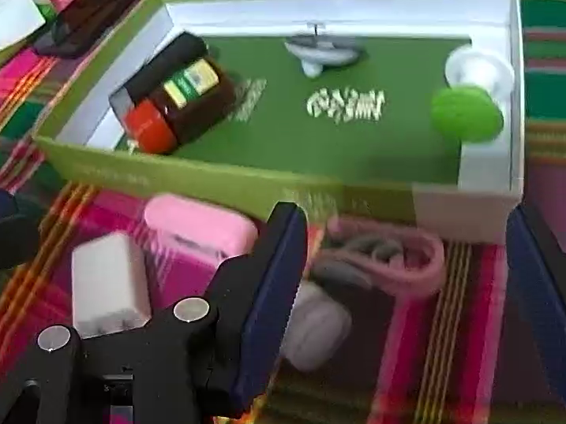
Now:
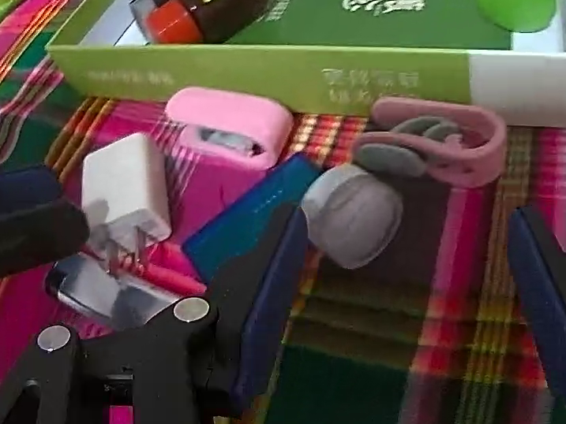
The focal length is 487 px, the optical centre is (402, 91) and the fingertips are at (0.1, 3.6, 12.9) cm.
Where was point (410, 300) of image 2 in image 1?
[358, 395]
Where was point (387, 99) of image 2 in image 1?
[340, 218]
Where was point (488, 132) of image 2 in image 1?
[429, 253]
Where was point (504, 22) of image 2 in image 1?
[454, 135]
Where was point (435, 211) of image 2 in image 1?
[380, 322]
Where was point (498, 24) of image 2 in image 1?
[448, 137]
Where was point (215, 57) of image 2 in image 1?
[187, 172]
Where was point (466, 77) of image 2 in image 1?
[410, 204]
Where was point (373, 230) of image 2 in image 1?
[325, 340]
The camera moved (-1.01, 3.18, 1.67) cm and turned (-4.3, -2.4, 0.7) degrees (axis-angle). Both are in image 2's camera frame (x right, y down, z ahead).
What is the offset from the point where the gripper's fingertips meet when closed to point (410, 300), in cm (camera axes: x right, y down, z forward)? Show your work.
Same point in image 1: (358, 395)
Lens distortion: too large to triangulate
Depth by eye ≈ 13.1 cm
Right of the camera ≈ 0.2 cm
Down from the camera ≈ 6.0 cm
From the fingertips = (right, down, depth) - fingertips = (0.2, 6.0, 13.1) - (0.1, 3.6, 12.9) = (0.1, 2.4, 0.2) cm
Between the fingers? no
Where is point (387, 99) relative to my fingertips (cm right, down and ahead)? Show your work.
Same point in image 1: (340, 218)
Lens distortion: small
Corrected for the turn = (340, 218) rotated by (4.3, 2.4, -0.7) degrees = (363, 180)
Parallax in y = 180 - 99 = 81 px
Pixels from centre = 180 - 91 = 89 px
Depth = (focal length * move down - pixels from centre * move ahead) / parallax = (487 * 3.18 - 89 * 1.67) / 81 = (1548.66 - 148.63) / 81 = 1400.03 / 81 = 17.3 cm
Right of the camera = (x - centre x) * depth / focal length = (387 - 402) * 17.3 / 487 = -0.5 cm
Down from the camera = (y - centre y) * depth / focal length = (99 - 91) * 17.3 / 487 = 0.3 cm
From the fingertips = (right, down, depth) - fingertips = (-0.5, 0.3, 17.3) - (0.1, 3.6, 12.9) = (-0.6, -3.3, 4.4) cm
Between the fingers? no
